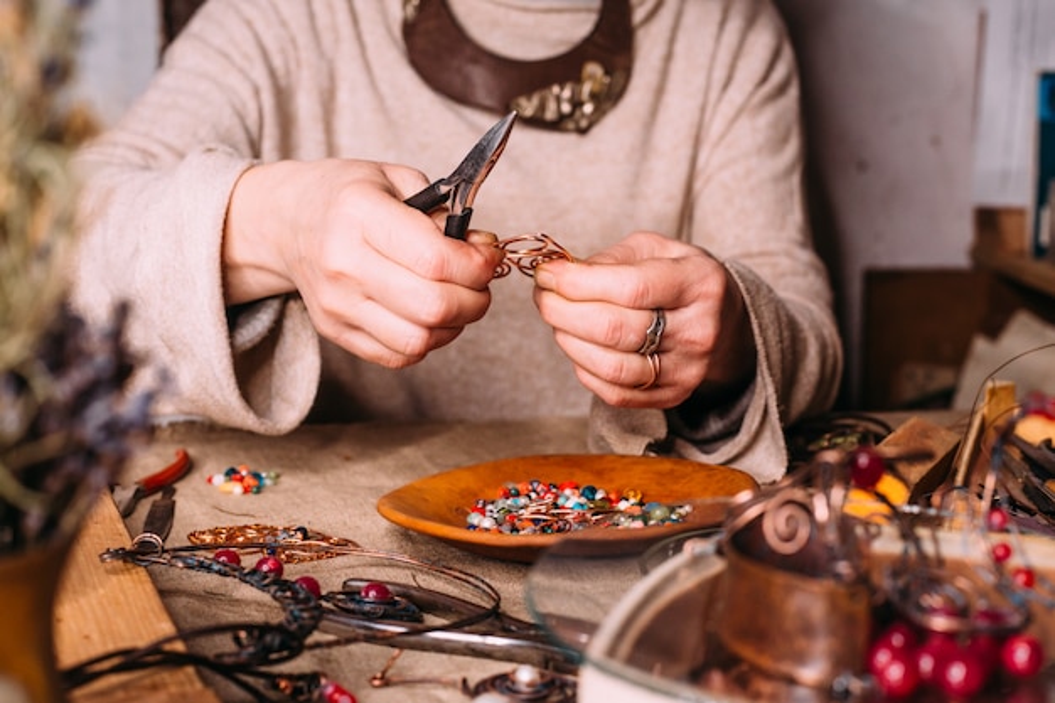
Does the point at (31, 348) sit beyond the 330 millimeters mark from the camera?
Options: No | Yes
Yes
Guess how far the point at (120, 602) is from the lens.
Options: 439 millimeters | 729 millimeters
729 millimeters
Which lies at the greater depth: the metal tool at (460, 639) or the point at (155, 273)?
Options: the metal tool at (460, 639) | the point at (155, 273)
the point at (155, 273)
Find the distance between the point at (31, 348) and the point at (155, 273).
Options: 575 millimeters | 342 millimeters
342 millimeters
